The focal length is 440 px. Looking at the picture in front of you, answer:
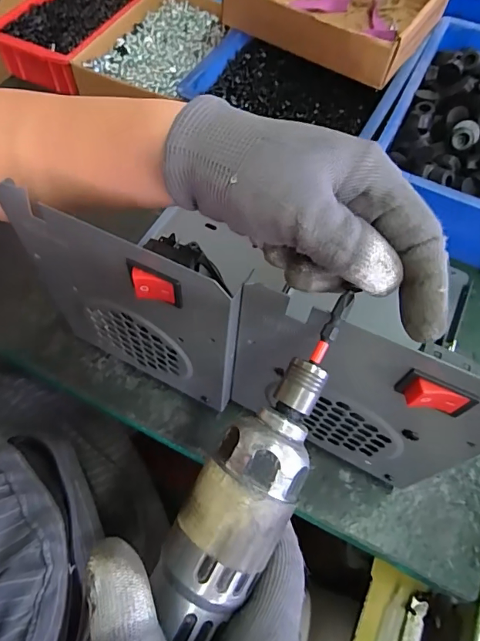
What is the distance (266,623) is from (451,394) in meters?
0.125

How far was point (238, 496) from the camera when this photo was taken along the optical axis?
0.175 meters

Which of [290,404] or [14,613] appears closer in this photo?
[290,404]

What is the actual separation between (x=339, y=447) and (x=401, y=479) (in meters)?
0.050

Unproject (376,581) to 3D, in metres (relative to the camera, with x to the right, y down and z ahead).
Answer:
(0.118, 0.227, 0.396)

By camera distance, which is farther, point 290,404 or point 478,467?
point 478,467

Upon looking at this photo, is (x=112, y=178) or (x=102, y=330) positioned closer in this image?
(x=112, y=178)

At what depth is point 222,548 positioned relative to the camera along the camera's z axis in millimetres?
172

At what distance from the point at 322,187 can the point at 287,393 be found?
0.086 metres

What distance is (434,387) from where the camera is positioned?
208mm

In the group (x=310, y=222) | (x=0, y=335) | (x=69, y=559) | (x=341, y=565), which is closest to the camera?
(x=310, y=222)

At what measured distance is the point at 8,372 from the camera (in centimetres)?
51.2

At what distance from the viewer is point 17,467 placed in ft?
1.260

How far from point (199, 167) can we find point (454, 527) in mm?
332

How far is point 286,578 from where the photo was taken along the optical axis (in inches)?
7.29

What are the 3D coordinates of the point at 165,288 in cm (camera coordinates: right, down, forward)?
(-4.0, -1.7, 23.3)

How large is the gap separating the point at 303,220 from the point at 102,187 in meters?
0.124

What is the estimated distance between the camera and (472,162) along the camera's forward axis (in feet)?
1.432

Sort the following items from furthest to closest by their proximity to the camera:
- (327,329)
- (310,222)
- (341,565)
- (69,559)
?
(341,565)
(69,559)
(327,329)
(310,222)

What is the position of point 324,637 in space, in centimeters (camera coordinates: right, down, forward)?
(8.7, 32.7, 47.1)

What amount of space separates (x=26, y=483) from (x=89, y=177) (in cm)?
27.8

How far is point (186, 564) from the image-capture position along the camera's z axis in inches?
6.92

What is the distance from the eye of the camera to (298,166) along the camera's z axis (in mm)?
176
